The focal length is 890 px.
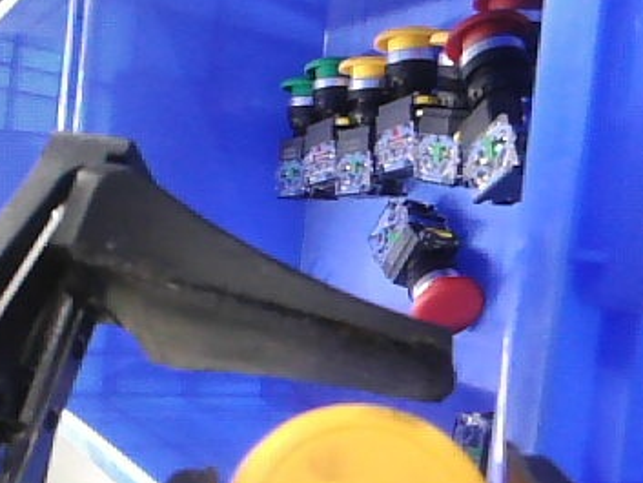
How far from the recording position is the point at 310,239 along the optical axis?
600mm

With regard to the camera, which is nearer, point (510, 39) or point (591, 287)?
point (591, 287)

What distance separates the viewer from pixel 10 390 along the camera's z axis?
15.9 cm

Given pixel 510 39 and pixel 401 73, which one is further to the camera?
pixel 401 73

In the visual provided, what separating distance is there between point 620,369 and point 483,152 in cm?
19.5

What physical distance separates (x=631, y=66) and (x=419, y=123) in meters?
0.274

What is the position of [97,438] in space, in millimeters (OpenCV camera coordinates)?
(-110, 96, 439)

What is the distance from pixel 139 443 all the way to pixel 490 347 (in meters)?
0.178

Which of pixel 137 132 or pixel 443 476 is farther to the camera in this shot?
pixel 137 132

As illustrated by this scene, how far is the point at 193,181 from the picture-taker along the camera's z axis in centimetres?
58.1

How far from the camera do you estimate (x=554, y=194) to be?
18.5 cm

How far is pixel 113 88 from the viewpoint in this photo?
1.820ft

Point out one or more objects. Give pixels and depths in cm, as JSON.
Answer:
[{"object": "loose red button", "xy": [439, 294], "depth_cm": 43.5}]

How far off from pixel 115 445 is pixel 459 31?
0.247 m

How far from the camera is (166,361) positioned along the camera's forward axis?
196 mm

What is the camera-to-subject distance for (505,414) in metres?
0.188

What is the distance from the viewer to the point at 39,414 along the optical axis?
165 millimetres

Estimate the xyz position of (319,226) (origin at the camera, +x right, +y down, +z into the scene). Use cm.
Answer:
(-0.1, -0.9, 58.9)
